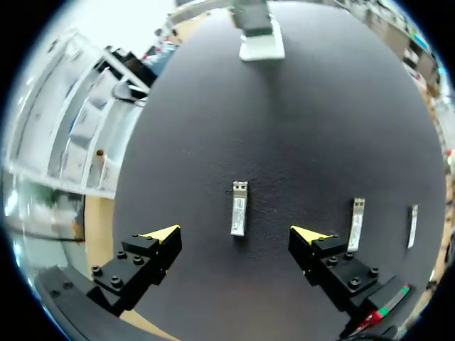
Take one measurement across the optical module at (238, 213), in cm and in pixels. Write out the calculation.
True size ~ 5.7 cm
Edges: (238, 236), (240, 181)
Size in pixels = sqrt((240 - 238)**2 + (236 - 181)**2) = 55 px
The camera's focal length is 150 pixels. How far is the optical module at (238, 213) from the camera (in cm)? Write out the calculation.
Distance = focal length * true size / size in pixels = 150 * 5.7 / 55 = 15.5 cm
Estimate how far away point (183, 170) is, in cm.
18.7
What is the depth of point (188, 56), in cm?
27.8
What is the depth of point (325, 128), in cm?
14.6
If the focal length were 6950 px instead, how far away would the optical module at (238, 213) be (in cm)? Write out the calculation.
Distance = focal length * true size / size in pixels = 6950 * 5.7 / 55 = 720.3 cm
